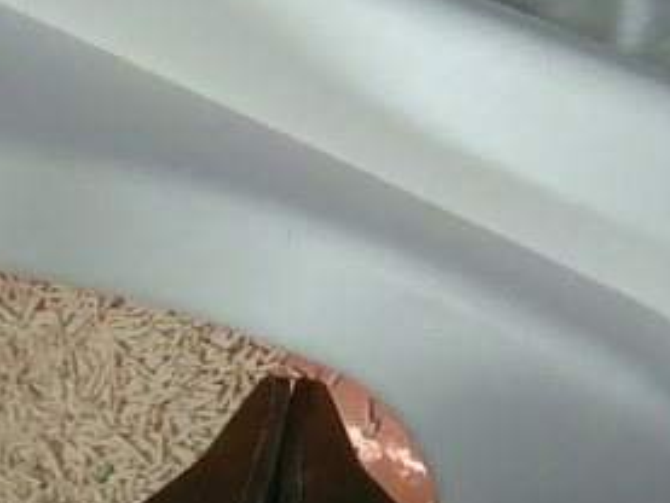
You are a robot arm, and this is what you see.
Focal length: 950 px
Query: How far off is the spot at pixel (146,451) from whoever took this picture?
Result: approx. 0.233 meters
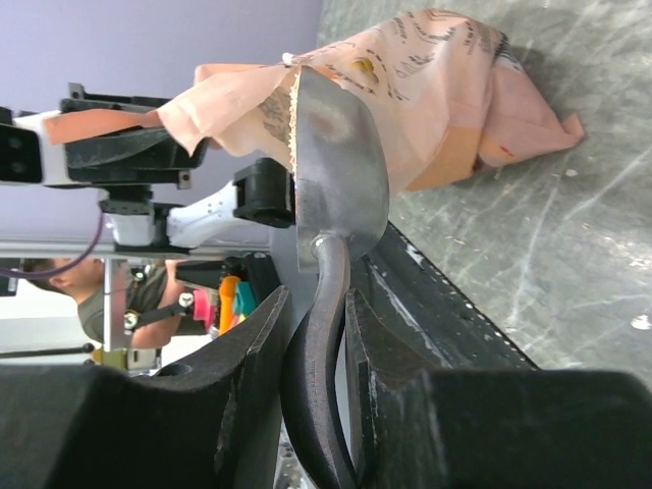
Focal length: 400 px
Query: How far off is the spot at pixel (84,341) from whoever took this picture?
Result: approx. 3.033 meters
